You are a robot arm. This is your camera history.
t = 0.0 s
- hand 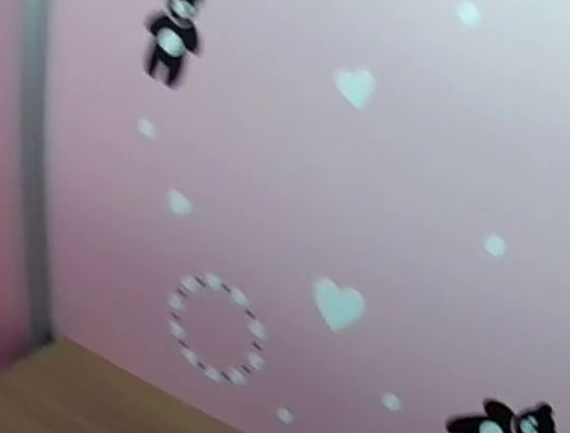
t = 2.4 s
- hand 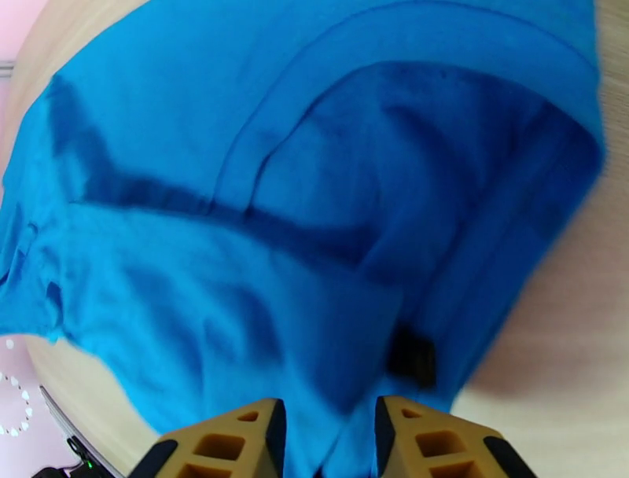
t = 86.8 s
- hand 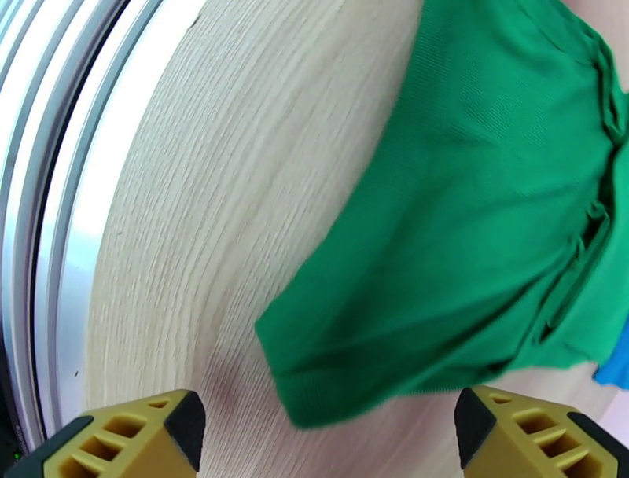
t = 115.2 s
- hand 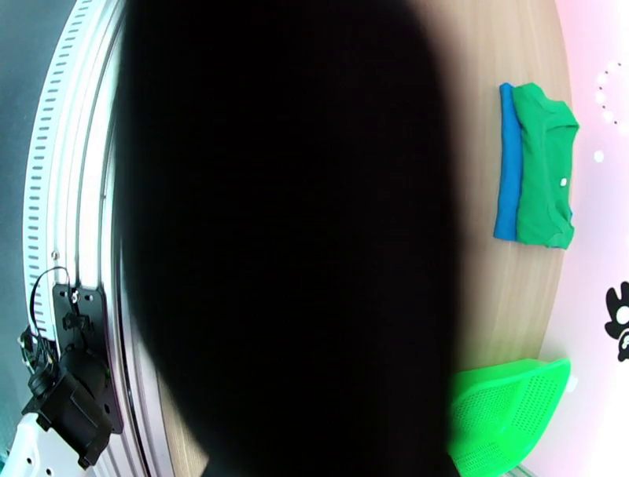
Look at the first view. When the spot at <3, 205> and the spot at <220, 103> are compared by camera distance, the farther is the spot at <3, 205>.
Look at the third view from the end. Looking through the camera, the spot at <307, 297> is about 9.9 centimetres away.
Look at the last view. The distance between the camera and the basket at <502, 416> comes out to 55.1 centimetres.
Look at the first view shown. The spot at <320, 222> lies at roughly 77.5 centimetres from the camera.
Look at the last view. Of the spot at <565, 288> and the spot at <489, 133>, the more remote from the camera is the spot at <565, 288>.
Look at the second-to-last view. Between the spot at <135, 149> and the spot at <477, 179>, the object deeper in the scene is the spot at <477, 179>.
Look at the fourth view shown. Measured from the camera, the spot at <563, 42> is 46.5 centimetres away.
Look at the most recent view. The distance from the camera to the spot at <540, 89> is 36.7 centimetres.
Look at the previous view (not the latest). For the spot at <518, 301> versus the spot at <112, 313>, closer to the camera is the spot at <112, 313>.
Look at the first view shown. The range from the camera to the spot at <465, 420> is 73.5 centimetres.
